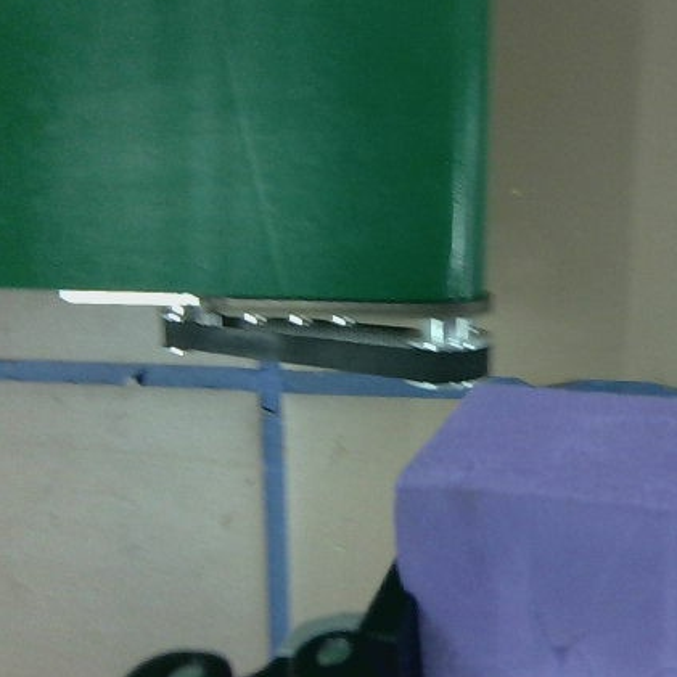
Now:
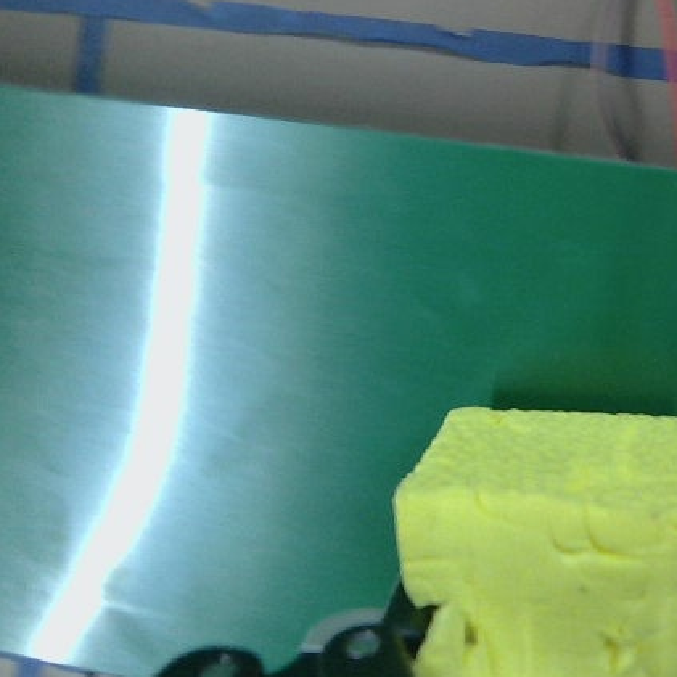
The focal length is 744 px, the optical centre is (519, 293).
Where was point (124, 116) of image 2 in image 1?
out of view
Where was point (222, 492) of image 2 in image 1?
out of view
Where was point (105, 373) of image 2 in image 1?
out of view
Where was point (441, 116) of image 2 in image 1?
out of view
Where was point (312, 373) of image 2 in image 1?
out of view
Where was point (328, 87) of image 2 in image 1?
out of view
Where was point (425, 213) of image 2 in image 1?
out of view
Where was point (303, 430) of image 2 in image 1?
out of view
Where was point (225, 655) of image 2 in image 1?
on the gripper
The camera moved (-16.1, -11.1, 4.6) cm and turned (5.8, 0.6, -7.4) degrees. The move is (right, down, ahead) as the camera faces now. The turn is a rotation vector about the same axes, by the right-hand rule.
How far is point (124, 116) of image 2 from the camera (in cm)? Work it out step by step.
Match in image 1: out of view, so can't triangulate
Depth ≈ 18.6 cm
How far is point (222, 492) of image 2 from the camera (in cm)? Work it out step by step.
Match in image 1: out of view, so can't triangulate
Depth ≈ 19.2 cm
